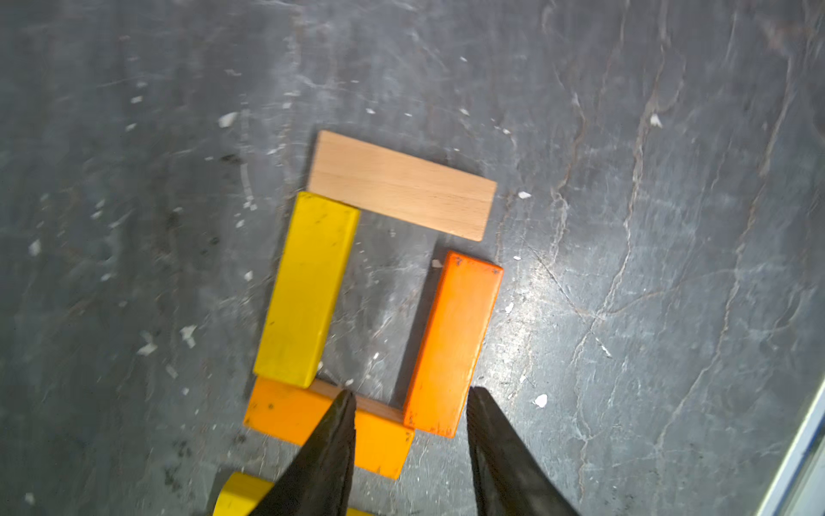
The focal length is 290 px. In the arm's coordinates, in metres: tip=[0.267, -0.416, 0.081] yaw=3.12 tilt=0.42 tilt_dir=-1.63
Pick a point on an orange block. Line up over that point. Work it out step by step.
Orange block: at (451, 344)
Going straight down, the gripper lands at: (409, 337)
Gap right in the image ≈ 0.021 m
Gap up in the image ≈ 0.001 m
Image right, in the arm's axes = (cos(yaw), sin(yaw)) = (cos(3.12), sin(3.12)) = (-1.000, 0.022)
Image up, in the arm's axes = (-sin(yaw), cos(yaw)) = (-0.022, -1.000)
Move = gap right · image right + gap up · image up = 0.021 · (-1.000, 0.022) + 0.001 · (-0.022, -1.000) = (-0.021, -0.001) m
New position = tip + move = (0.267, -0.416) + (-0.021, -0.001) = (0.246, -0.417) m
Distance to move = √((-0.021)² + (-0.001)²) = 0.021 m
Lined up already (within 0.02 m)? 0.021 ≥ 0.02, so no
